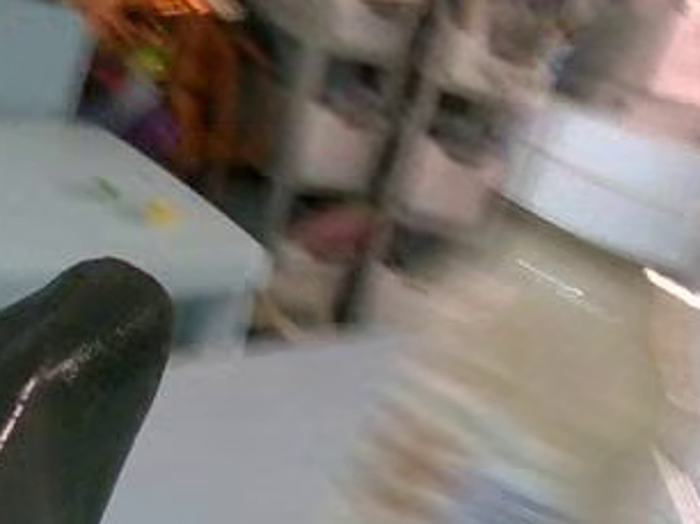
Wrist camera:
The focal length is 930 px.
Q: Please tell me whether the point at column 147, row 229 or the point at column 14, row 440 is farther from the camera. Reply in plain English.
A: It would be the point at column 147, row 229.
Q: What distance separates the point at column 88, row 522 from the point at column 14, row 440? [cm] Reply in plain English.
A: Just about 2.0 cm.
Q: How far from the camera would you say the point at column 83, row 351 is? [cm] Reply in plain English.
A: The point at column 83, row 351 sits about 8.1 cm away.
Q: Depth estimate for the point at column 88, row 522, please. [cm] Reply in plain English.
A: The camera is 8.5 cm from the point at column 88, row 522.
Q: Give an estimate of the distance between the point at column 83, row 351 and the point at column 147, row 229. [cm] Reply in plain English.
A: My estimate is 107.6 cm.
